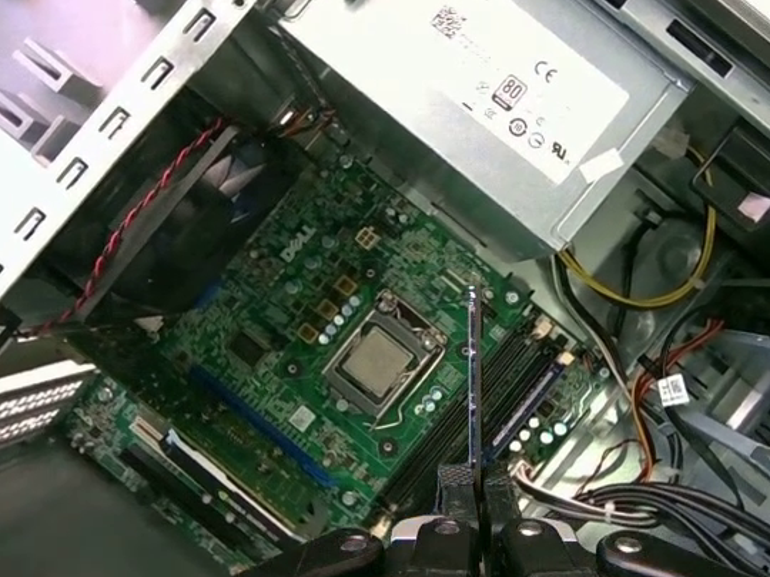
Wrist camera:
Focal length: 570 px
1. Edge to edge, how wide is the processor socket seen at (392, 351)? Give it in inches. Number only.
2.6
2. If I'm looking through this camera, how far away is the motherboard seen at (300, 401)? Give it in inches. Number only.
13.5
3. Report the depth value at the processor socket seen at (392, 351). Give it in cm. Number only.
33.9
